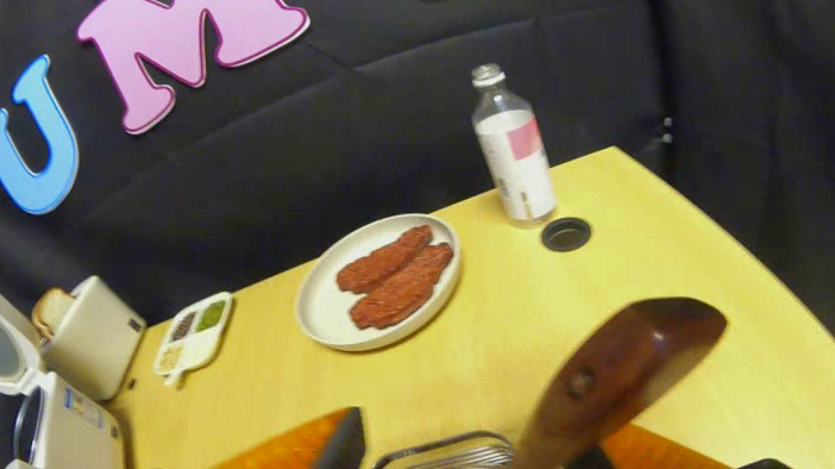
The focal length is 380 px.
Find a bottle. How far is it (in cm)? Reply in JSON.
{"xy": [504, 120], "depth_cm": 33.3}
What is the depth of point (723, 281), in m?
0.255
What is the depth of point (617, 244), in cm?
33.8
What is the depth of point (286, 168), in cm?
54.4
